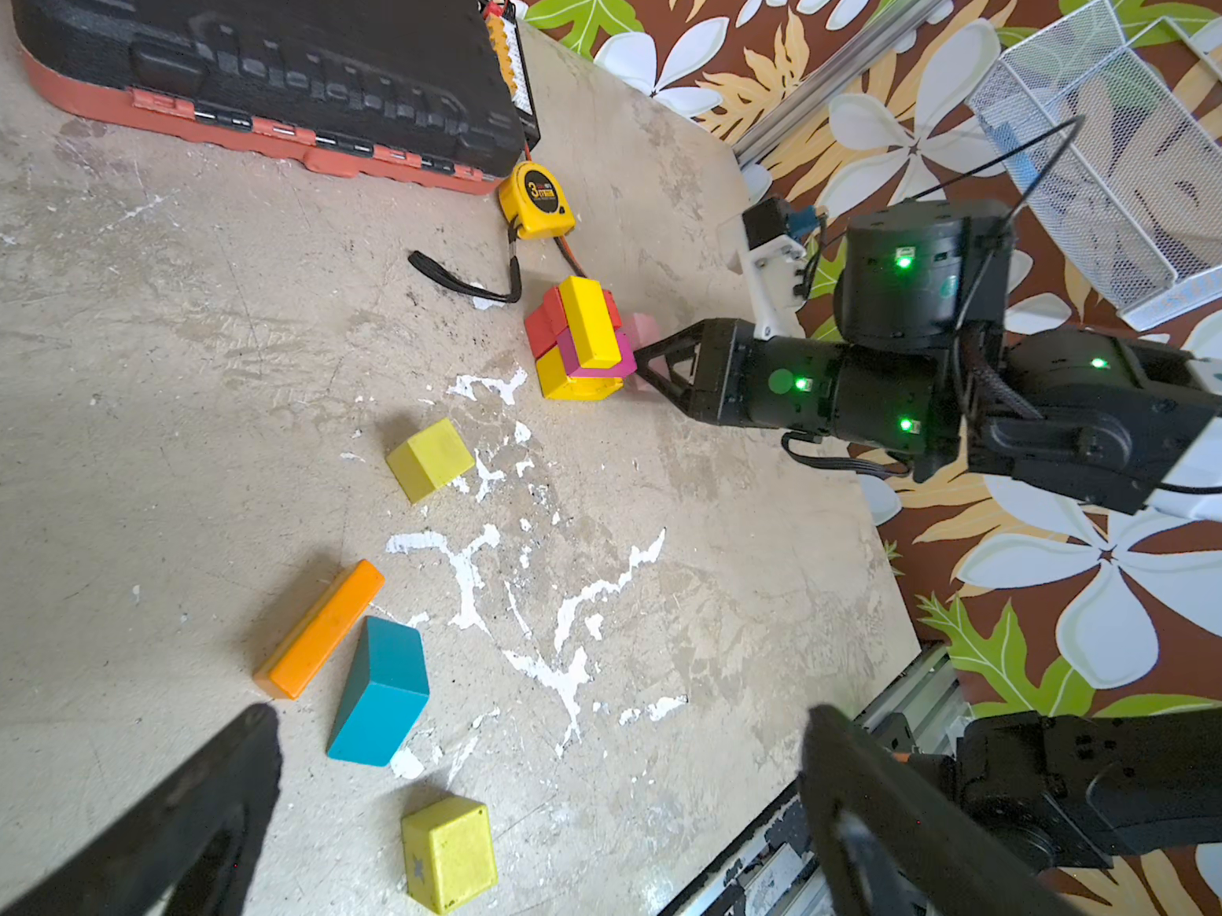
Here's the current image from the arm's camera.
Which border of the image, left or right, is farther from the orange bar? Right.
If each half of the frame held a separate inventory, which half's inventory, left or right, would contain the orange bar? Left.
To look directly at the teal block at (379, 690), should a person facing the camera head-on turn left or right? Right.
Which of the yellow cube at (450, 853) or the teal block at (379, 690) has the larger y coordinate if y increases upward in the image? The teal block.
